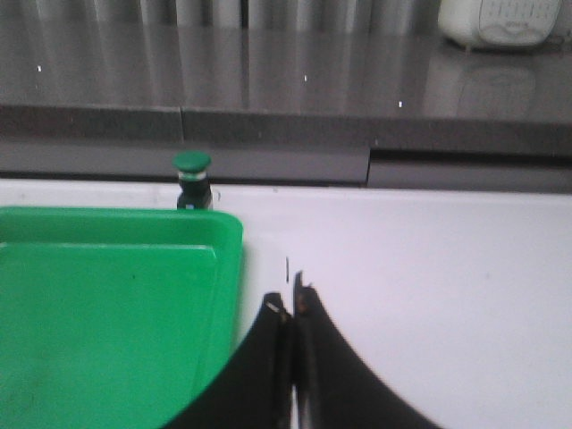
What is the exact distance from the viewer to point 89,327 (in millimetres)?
332

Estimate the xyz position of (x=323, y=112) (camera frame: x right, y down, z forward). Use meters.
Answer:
(0.046, -0.107, 0.510)

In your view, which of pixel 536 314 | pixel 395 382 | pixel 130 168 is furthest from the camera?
pixel 130 168

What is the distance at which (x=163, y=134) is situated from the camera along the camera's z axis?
51.2 centimetres

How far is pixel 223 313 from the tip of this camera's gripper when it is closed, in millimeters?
206

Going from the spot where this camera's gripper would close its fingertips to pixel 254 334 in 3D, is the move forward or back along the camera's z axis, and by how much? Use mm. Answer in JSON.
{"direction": "back", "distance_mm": 27}

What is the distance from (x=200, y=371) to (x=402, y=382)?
136 millimetres

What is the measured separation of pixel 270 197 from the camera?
530 millimetres

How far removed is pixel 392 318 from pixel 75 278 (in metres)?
0.27

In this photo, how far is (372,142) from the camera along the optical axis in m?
0.52

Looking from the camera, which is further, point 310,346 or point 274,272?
point 274,272

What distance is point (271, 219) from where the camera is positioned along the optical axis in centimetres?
48.5

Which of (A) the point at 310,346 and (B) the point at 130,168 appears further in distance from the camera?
(B) the point at 130,168

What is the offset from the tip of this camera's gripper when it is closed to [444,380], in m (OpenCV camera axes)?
(0.108, 0.089, 0.188)

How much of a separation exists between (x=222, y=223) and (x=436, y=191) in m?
0.29

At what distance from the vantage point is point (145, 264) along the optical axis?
1.319ft

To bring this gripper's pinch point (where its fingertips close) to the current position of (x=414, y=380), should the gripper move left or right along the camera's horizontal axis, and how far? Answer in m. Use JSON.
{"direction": "right", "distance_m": 0.086}

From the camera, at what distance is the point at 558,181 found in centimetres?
56.1

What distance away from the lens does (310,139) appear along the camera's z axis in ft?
1.69

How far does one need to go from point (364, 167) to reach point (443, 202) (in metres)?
0.10

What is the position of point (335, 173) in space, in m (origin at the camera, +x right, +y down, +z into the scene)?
(0.066, -0.038, 0.556)

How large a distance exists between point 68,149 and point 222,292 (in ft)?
1.05

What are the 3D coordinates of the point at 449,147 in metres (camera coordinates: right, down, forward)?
(0.194, -0.067, 0.518)

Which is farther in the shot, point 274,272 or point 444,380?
point 274,272

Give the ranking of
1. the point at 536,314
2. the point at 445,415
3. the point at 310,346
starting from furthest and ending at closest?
the point at 536,314, the point at 445,415, the point at 310,346

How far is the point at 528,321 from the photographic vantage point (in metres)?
0.36

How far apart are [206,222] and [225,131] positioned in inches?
5.33
